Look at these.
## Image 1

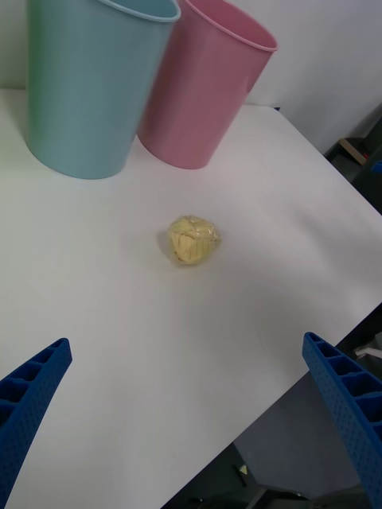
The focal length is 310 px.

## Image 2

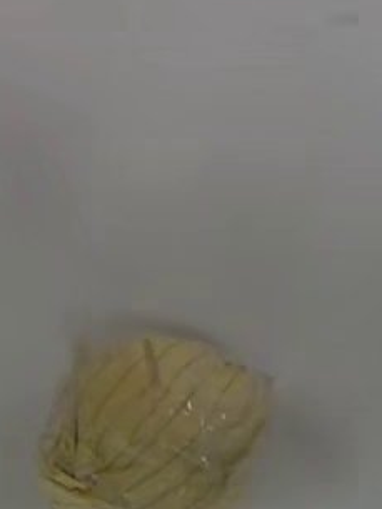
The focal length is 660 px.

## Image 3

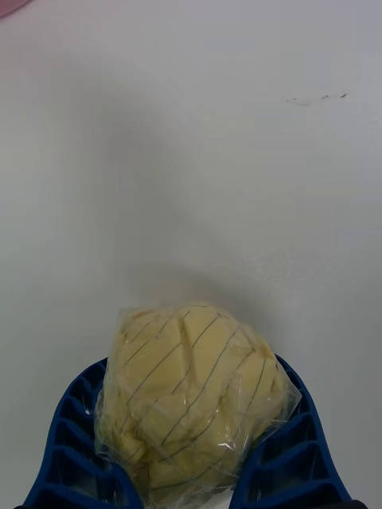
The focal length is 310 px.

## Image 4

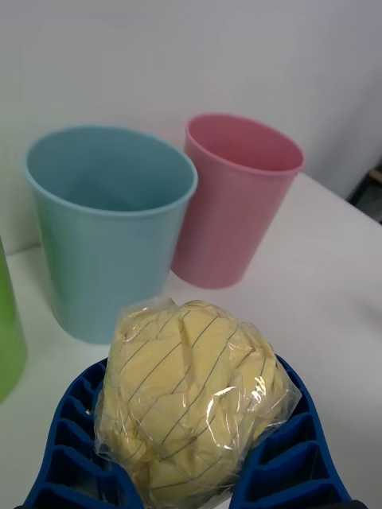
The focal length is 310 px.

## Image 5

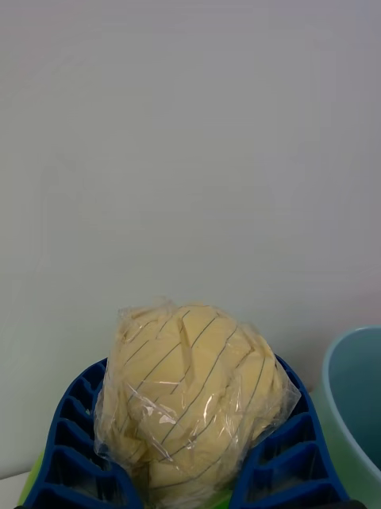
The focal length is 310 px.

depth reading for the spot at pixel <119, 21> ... 8.1 inches
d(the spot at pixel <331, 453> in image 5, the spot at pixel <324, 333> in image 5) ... 7.8 inches
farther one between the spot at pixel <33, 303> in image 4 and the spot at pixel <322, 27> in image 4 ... the spot at pixel <322, 27> in image 4
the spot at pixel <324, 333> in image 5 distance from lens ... 15.7 inches
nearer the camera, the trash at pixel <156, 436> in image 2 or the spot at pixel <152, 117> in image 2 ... the trash at pixel <156, 436> in image 2
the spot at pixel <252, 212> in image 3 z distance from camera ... 5.7 inches
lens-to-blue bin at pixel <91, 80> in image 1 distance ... 13.3 inches
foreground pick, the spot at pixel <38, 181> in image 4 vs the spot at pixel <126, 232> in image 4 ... the spot at pixel <126, 232> in image 4
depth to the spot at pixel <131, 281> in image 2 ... 9.1 inches
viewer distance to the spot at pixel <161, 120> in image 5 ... 9.5 inches
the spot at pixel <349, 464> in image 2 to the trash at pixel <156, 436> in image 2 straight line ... 3.5 inches
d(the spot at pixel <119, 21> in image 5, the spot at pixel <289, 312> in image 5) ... 12.4 inches
